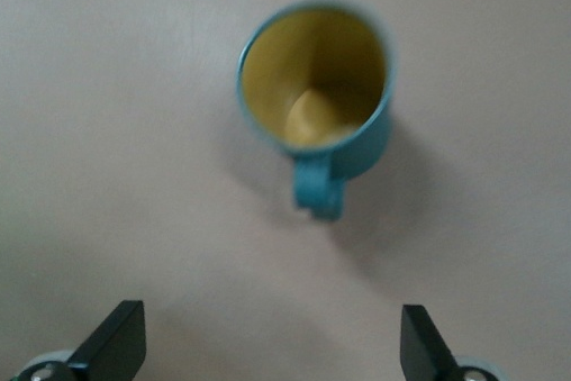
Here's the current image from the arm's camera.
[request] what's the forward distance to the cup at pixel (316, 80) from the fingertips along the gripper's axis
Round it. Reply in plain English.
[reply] The fingertips would come level with the cup at pixel (316, 80) after a forward move of 16 cm.
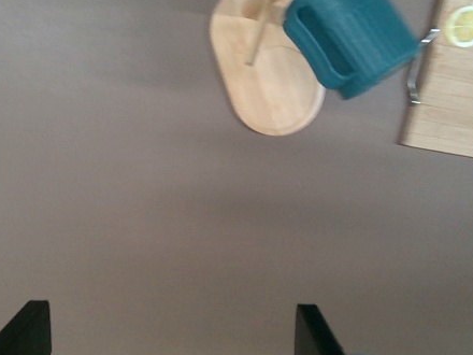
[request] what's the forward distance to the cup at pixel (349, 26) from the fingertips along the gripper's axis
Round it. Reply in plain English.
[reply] The fingertips would come level with the cup at pixel (349, 26) after a forward move of 19 cm.
